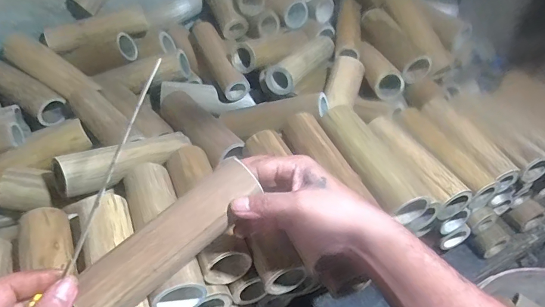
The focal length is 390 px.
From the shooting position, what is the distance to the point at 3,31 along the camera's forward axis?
708 millimetres

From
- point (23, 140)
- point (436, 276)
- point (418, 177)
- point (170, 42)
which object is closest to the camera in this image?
point (436, 276)

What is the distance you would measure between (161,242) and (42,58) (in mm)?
513

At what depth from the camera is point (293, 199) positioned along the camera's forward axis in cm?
32.3

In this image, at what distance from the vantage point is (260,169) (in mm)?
358

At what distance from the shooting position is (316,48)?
2.271ft

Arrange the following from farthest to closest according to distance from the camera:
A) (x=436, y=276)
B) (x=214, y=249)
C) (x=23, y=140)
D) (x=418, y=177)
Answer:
1. (x=23, y=140)
2. (x=418, y=177)
3. (x=214, y=249)
4. (x=436, y=276)

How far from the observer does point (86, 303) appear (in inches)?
11.90

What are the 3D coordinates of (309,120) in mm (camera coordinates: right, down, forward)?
(50, -44, 518)

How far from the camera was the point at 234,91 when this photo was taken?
68.6 cm

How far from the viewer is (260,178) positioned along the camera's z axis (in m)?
0.357

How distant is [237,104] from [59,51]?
13.28 inches

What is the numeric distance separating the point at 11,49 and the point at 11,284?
0.579 m

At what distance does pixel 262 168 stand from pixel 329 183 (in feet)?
0.206

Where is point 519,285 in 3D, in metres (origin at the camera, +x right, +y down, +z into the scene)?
(0.442, 0.236, 0.694)

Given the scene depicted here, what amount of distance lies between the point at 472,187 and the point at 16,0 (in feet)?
2.636

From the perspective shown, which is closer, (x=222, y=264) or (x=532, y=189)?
(x=222, y=264)

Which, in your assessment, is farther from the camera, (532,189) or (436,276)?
(532,189)

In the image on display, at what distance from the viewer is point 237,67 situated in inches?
26.67

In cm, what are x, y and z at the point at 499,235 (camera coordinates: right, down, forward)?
(36.5, 13.1, 62.2)

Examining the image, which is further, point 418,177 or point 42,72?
point 42,72

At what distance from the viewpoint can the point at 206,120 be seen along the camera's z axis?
0.559 metres

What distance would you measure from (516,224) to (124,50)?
77.2cm
